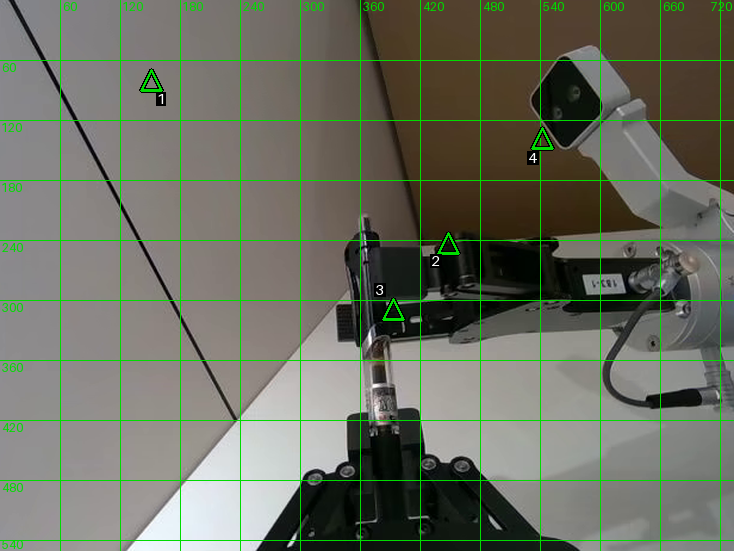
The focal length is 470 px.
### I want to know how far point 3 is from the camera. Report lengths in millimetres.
about 245 millimeters

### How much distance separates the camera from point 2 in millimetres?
about 163 millimeters

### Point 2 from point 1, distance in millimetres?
about 412 millimeters

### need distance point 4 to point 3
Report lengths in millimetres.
about 629 millimeters

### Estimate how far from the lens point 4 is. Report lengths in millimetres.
about 759 millimeters

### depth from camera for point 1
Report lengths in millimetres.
about 449 millimeters

